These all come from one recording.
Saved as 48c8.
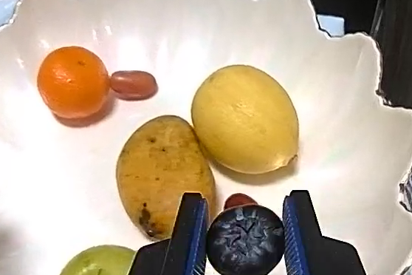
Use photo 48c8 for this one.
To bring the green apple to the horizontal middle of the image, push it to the right.
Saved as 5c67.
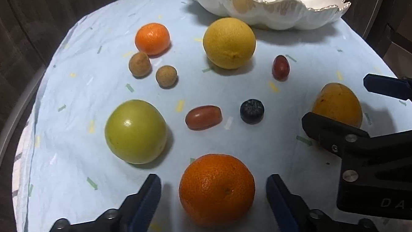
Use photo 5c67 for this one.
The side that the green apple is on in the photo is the left.
